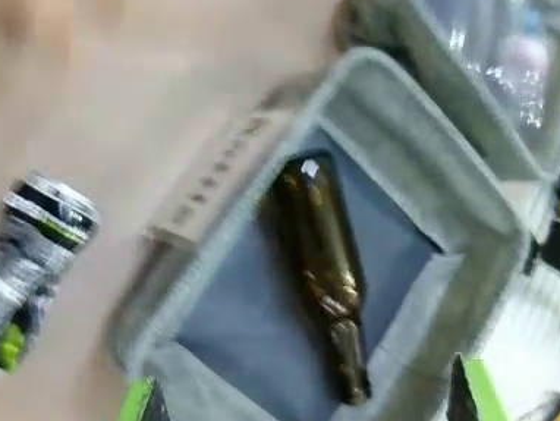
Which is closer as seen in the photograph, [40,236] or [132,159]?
[40,236]

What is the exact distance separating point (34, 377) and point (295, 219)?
215 millimetres

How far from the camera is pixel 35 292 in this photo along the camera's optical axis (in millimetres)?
305

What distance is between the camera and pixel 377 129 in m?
0.424

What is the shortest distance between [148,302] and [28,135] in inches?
5.69

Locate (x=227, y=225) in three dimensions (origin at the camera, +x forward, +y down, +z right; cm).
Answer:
(30.3, 0.8, -3.0)

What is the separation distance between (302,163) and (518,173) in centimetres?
21.3

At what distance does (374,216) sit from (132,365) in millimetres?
249

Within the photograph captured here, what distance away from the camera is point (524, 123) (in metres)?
0.484

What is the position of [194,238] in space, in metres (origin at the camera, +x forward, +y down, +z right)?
(0.312, 0.016, -0.051)

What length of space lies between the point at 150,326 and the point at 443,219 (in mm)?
287

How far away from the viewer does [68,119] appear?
0.349 metres

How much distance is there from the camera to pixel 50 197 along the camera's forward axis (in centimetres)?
29.1

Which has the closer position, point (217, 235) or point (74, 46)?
point (217, 235)

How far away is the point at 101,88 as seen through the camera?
0.361 m

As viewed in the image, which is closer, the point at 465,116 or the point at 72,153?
the point at 72,153

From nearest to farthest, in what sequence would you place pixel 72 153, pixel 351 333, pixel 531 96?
1. pixel 72 153
2. pixel 351 333
3. pixel 531 96

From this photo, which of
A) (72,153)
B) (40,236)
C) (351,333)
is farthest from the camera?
(351,333)

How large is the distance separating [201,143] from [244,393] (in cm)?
19.1

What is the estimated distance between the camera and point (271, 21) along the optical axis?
42.8cm

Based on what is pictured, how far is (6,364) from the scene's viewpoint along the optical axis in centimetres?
28.8

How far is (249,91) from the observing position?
413 millimetres

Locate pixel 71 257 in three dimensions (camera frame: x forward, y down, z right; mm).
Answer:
(302, 28, -125)
